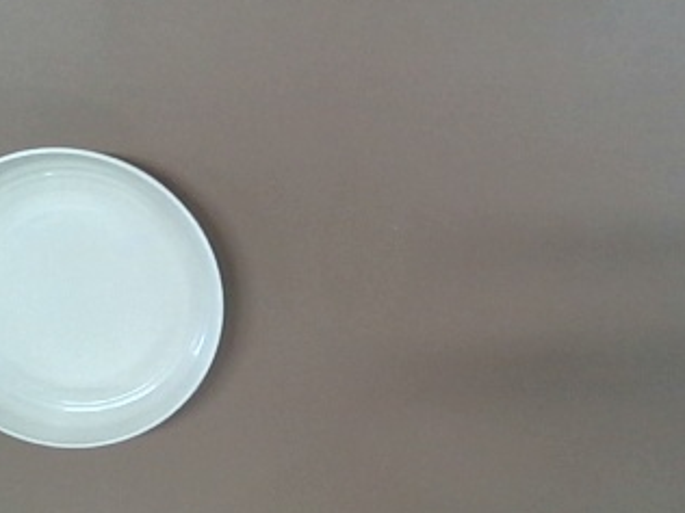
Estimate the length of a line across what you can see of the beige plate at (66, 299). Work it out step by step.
Physical size ≈ 19.9 cm
Opposite edges: (65, 150), (65, 446)
Size in the image = 446 - 150 = 296 px
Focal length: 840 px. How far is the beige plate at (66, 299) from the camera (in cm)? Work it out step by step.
Distance from the camera = focal length * physical size / size in the image = 840 * 19.9 / 296 = 56.5 cm
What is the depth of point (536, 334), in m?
0.572
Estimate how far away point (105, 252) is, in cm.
54.4
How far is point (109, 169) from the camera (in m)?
0.520
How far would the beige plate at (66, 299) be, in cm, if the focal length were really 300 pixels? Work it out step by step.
Distance from the camera = focal length * physical size / size in the image = 300 * 19.9 / 296 = 20.2 cm
